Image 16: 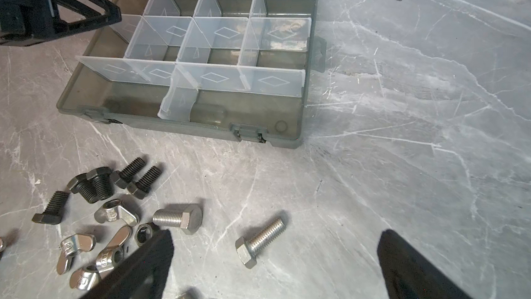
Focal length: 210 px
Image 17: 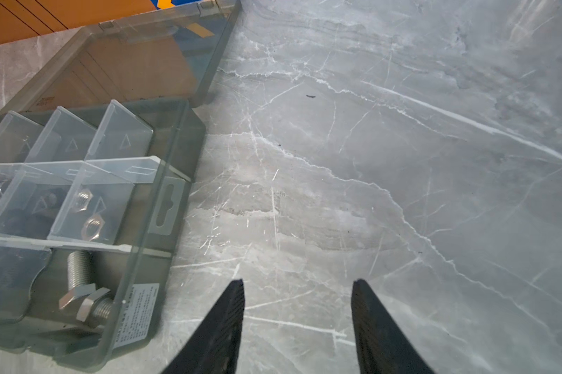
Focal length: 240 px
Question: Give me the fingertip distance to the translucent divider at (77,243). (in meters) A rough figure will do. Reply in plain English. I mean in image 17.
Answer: Something like 0.17 metres.

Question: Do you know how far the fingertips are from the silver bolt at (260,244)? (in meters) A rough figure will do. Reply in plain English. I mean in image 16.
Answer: 0.13 metres in a straight line.

